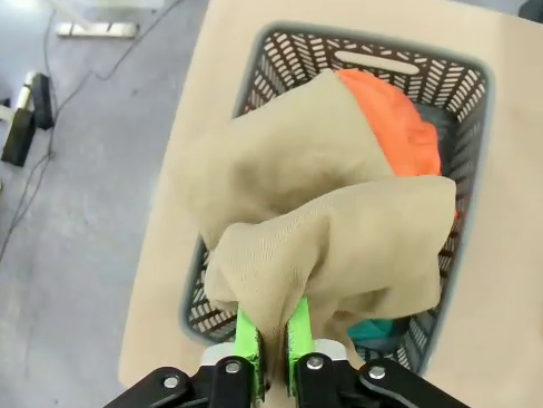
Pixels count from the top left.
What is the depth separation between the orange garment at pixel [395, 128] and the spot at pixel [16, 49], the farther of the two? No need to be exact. 147 centimetres
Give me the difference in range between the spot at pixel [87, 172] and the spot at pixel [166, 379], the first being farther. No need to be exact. 146 centimetres
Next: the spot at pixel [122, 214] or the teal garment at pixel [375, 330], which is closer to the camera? the teal garment at pixel [375, 330]
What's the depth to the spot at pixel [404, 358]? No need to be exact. 37 centimetres
